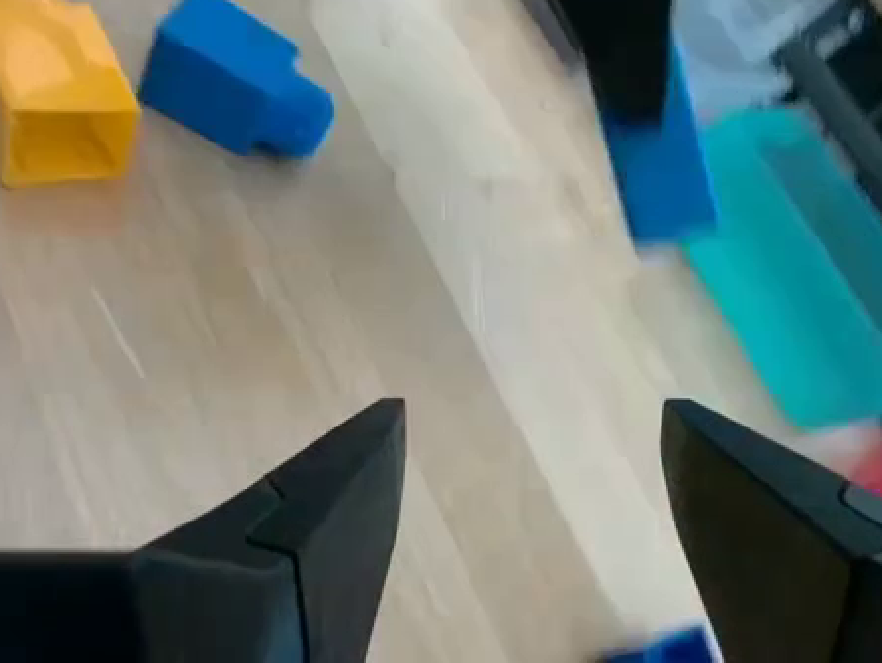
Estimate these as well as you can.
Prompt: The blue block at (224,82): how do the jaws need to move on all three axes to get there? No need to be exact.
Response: Left: 89 millimetres, up: 52 millimetres, forward: 118 millimetres

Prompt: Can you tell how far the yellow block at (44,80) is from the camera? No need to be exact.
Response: Approx. 161 millimetres

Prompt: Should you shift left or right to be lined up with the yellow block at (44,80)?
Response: Left

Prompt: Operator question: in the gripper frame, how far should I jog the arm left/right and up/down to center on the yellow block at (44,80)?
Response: Left: 119 millimetres, up: 53 millimetres

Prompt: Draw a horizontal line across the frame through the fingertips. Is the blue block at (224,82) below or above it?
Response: Above

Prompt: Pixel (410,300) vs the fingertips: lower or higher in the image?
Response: Higher

